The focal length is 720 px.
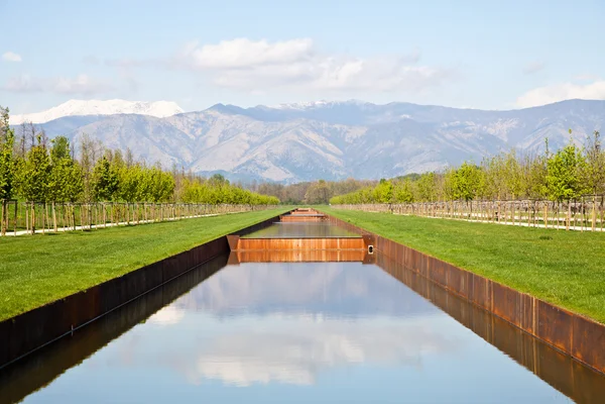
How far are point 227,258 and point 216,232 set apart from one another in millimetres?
7672

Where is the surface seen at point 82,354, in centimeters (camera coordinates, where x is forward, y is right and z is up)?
(1543, -469, -323)

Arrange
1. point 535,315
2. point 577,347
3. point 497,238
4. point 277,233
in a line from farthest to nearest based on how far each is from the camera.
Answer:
point 277,233 > point 497,238 > point 535,315 > point 577,347

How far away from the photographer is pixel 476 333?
1795 cm

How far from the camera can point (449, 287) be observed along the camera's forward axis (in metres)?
25.2

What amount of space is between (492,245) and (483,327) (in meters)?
13.2

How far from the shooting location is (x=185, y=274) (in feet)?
103

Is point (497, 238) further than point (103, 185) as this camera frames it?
No

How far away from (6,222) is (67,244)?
11.3m

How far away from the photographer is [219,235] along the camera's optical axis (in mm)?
45125

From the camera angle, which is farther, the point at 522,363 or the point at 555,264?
the point at 555,264

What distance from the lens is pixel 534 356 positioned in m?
14.9

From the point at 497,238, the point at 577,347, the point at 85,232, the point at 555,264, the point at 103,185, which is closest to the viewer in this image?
the point at 577,347

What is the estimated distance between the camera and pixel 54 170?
1860 inches

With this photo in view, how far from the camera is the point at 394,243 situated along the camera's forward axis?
38500 mm

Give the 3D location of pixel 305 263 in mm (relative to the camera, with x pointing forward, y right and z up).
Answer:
(37938, 132, -3196)

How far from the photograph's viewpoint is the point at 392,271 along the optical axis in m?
33.7

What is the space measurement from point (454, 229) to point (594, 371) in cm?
3496

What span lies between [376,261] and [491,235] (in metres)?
6.26

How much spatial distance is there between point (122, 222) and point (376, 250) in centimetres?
2800

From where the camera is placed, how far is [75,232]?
44.1 m

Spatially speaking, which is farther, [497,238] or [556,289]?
[497,238]

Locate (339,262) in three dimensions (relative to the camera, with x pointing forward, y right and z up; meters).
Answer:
(38.62, 1.96, -3.20)
